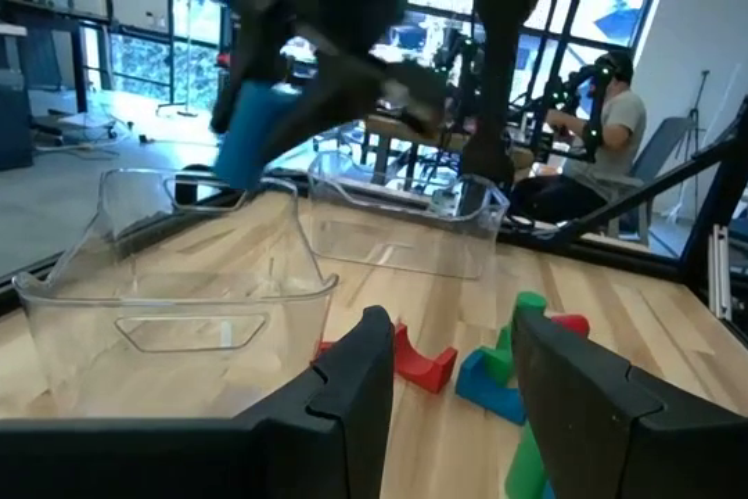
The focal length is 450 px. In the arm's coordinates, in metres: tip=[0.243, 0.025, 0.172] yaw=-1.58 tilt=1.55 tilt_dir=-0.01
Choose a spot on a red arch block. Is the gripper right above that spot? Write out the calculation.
Red arch block: pixel (427, 372)
Spot straight below the gripper: below the image
Error right in the image ≈ 0.027 m
Error up in the image ≈ 0.184 m
Image right, in the arm's axes = (cos(yaw), sin(yaw)) = (cos(-1.58), sin(-1.58)) = (-0.009, -1.000)
Image up, in the arm's axes = (-sin(yaw), cos(yaw)) = (1.000, -0.009)
Move = error right × image right + error up × image up = 0.027 × (-0.009, -1.000) + 0.184 × (1.000, -0.009) = (0.184, -0.029) m
New position = tip + move = (0.243, 0.025) + (0.184, -0.029) = (0.427, -0.004) m
Distance to move = √(0.184² + (-0.029)²) = 0.186 m
Lined up (within 0.02 m)? 0.186 ≥ 0.02, so no
